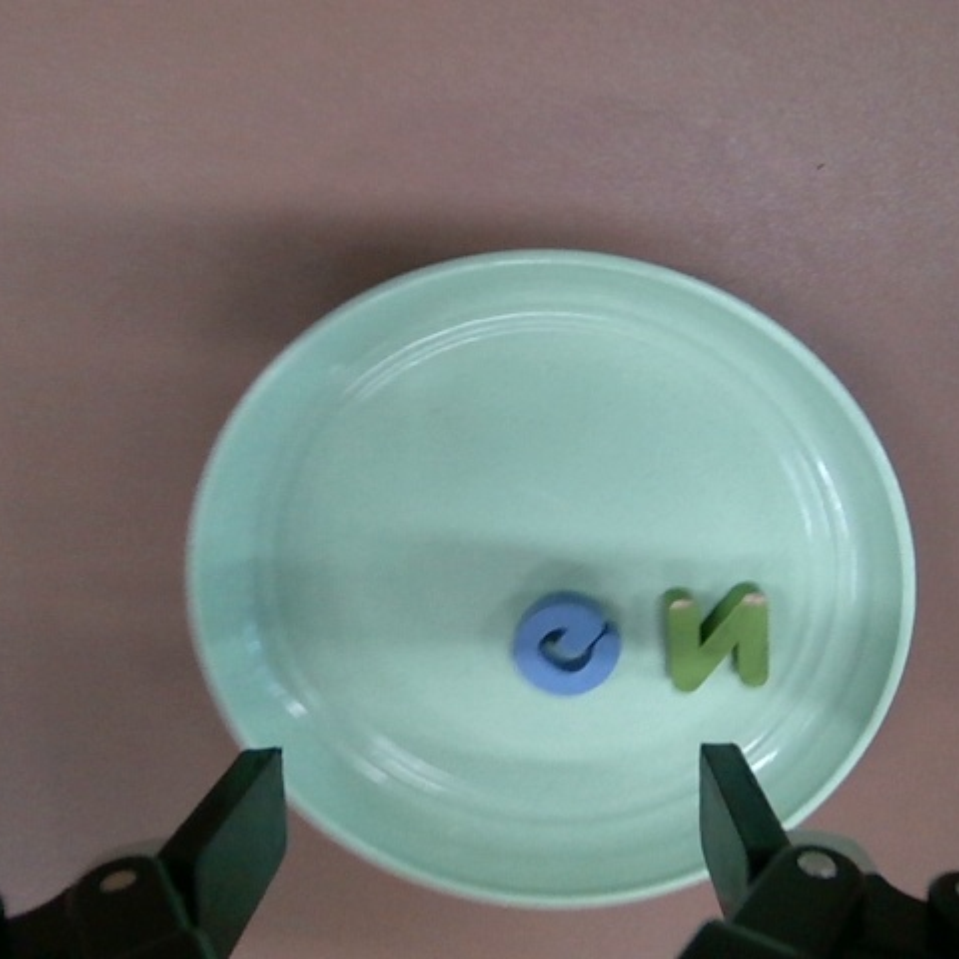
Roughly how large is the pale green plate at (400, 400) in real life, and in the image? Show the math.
Physical size ≈ 19.5 cm
Edges: (188, 580), (914, 580)
Size in the image = 914 - 188 = 726 px
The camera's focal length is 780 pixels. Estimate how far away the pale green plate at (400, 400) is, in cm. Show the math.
Depth = focal length * physical size / size in the image = 780 * 19.5 / 726 = 21.0 cm
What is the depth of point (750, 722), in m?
0.236
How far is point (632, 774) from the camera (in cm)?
24.6
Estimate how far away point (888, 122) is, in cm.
19.1
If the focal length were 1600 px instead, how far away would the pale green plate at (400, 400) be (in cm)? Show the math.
Depth = focal length * physical size / size in the image = 1600 * 19.5 / 726 = 43.0 cm
